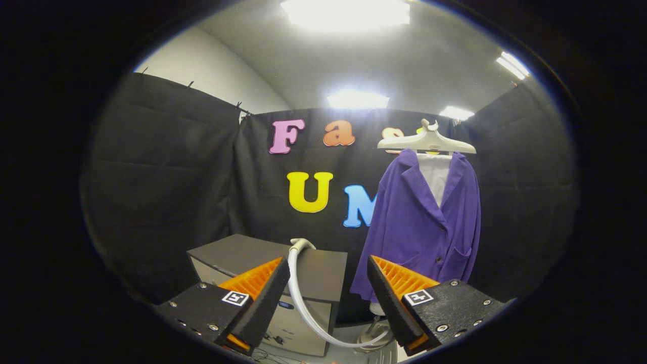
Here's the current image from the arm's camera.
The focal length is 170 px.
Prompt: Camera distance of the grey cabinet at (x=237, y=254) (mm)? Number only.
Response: 463

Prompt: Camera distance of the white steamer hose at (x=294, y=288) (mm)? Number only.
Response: 299

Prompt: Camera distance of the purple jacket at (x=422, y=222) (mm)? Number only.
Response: 432

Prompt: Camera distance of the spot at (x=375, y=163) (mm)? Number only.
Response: 1042

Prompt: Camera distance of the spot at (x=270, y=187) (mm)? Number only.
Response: 1067

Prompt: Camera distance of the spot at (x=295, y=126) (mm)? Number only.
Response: 1108

